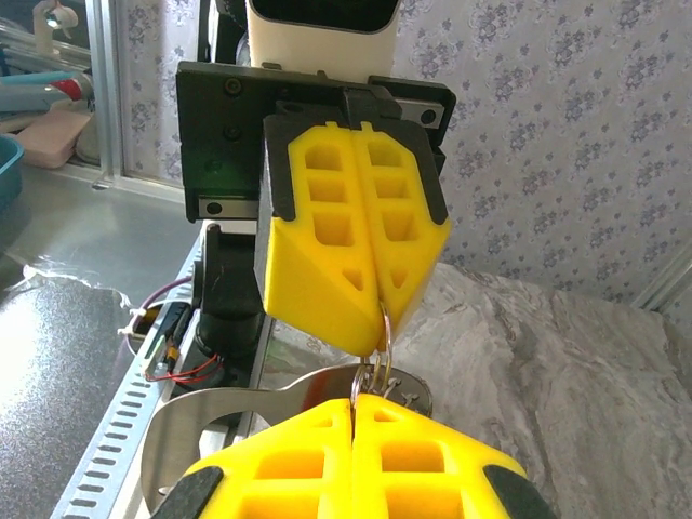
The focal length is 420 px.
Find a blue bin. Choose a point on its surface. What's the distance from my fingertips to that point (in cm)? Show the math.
Where the fingertips would meet: pixel (352, 419), depth ≈ 9.3 cm
Blue bin: pixel (11, 148), depth ≈ 56.0 cm
Forward = object depth - fingertip depth = 56.0 - 9.3 = 46.7 cm
Right of the fingertips ≈ -45.1 cm
Down from the fingertips ≈ -18.5 cm
Distance = √(forward² + right² + down²) = √(46.7² + (-45.1)² + (-18.5)²) = 67.5 cm
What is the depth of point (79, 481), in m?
0.34
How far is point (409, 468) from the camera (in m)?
0.07
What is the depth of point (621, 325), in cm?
71.7
